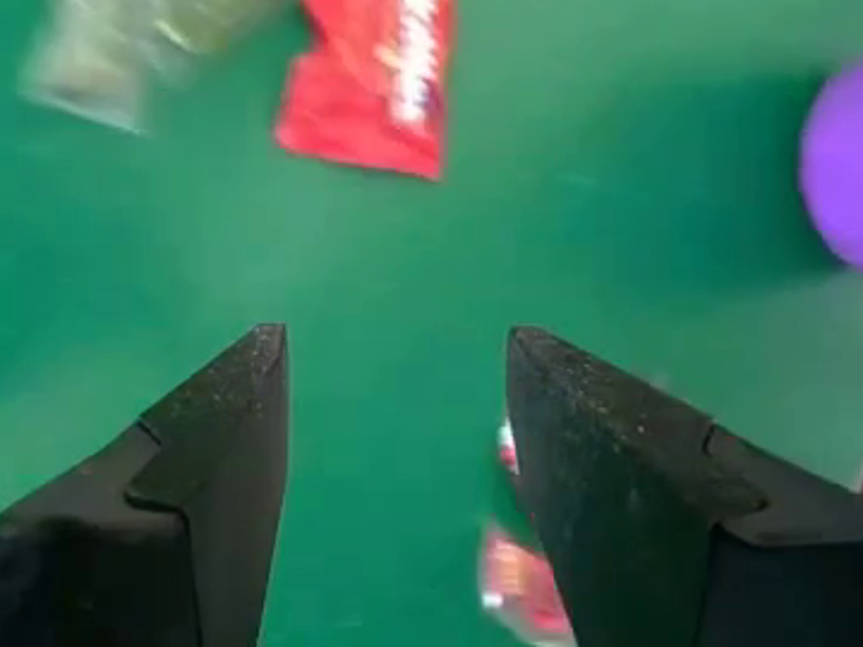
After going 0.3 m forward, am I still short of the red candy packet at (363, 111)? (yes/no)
no
